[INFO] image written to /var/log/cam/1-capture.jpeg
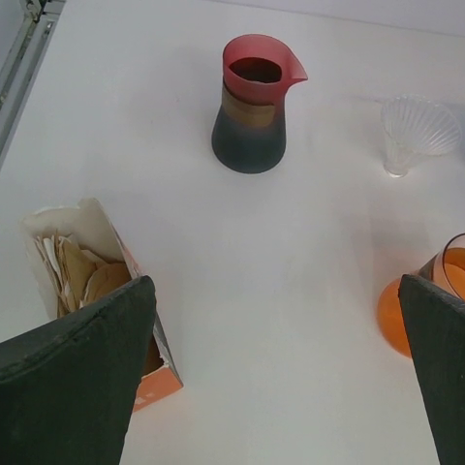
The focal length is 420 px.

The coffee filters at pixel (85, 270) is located 9.1 inches from the end effector's fingertips.
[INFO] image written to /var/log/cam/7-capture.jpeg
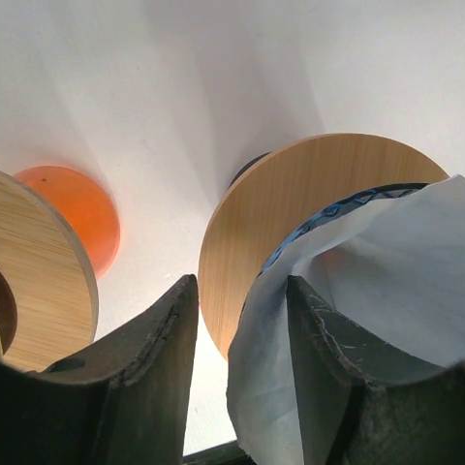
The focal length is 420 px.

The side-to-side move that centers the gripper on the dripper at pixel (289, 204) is 0.8 inches to the right.
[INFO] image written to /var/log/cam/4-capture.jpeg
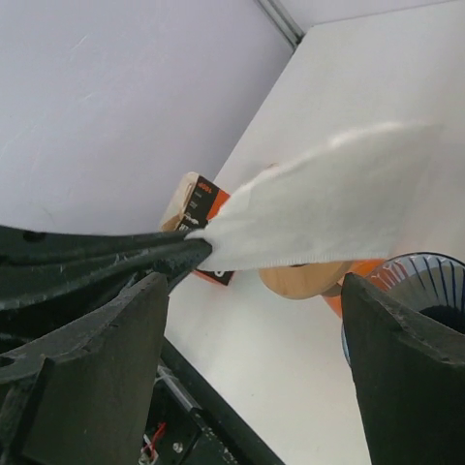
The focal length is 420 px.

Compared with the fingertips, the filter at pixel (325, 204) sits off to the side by 1.3 inches to the right.
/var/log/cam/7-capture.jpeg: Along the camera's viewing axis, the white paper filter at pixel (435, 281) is 5.6 inches out.
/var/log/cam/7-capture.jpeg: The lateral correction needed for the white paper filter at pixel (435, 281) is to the right.
